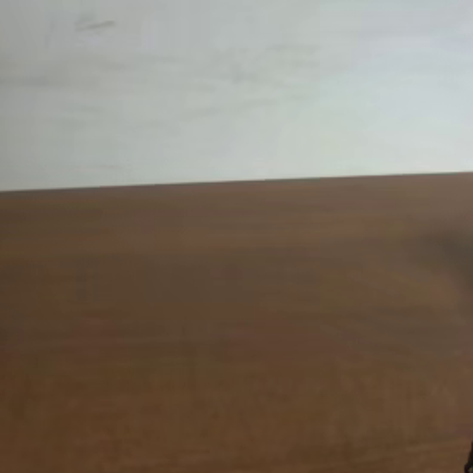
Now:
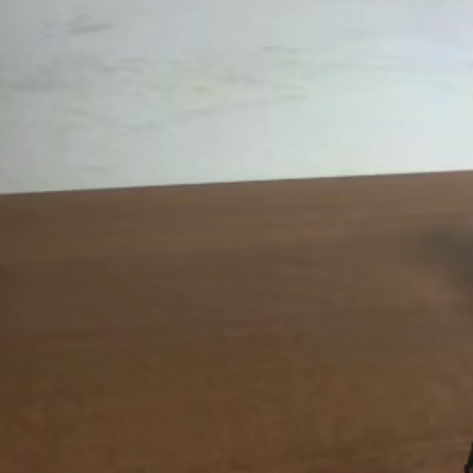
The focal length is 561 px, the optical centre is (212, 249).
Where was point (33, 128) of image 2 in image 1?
[40, 125]
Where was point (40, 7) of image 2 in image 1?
[48, 5]
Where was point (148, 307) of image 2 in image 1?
[154, 305]
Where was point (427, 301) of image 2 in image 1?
[433, 303]
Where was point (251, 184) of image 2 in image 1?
[257, 184]
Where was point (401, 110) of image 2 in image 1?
[408, 111]
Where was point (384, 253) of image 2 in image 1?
[390, 254]
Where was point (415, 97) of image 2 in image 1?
[422, 97]
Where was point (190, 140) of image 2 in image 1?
[196, 138]
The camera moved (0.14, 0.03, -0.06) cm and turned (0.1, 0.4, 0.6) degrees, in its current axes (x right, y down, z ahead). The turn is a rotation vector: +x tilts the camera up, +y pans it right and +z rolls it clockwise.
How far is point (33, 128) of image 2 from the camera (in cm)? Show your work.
Same point in image 1: (40, 125)
Lens distortion: small
With the camera's turn undone = (40, 125) rotated by (-0.1, -0.4, -0.6) degrees = (34, 128)
Disparity in x = 34 - 33 = 1 px, too small to triangulate
Depth ≈ 58.5 cm
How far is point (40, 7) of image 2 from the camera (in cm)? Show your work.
Same point in image 1: (48, 5)
Lens distortion: small
With the camera's turn undone = (48, 5) rotated by (-0.1, -0.4, -0.6) degrees = (41, 7)
Disparity in x = 41 - 40 = 1 px, too small to triangulate
Depth ≈ 52.7 cm
